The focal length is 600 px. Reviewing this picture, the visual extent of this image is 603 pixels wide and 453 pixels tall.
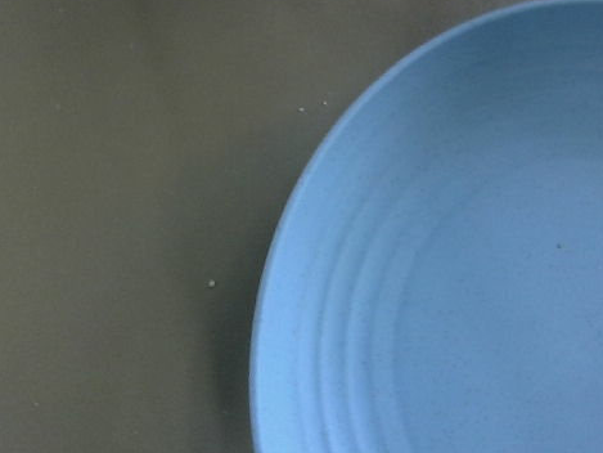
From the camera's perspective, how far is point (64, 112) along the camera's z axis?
186mm

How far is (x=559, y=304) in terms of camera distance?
0.196 metres

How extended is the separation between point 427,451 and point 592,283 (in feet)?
0.254

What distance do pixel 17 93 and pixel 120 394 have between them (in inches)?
3.83

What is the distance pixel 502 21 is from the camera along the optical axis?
0.178 metres

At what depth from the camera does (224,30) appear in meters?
0.196

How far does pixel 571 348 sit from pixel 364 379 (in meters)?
0.070

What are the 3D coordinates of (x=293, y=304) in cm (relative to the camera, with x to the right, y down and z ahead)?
(-0.2, 2.2, 16.7)

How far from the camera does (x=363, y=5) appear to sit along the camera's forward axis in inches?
7.99

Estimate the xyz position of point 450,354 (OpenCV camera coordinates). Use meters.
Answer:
(0.047, 0.040, 0.189)

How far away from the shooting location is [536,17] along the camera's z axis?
0.592 feet

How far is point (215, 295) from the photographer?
186mm

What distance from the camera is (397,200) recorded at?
0.613 ft

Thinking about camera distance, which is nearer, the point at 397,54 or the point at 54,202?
the point at 54,202

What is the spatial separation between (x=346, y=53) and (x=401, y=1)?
28 millimetres

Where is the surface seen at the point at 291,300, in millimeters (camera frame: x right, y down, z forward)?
(-3, 20, 166)

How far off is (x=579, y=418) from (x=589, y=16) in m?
0.128

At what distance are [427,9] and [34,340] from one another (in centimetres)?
16.6

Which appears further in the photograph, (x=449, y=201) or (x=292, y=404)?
(x=449, y=201)

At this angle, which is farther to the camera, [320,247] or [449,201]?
[449,201]

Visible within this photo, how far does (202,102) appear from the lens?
0.630 ft
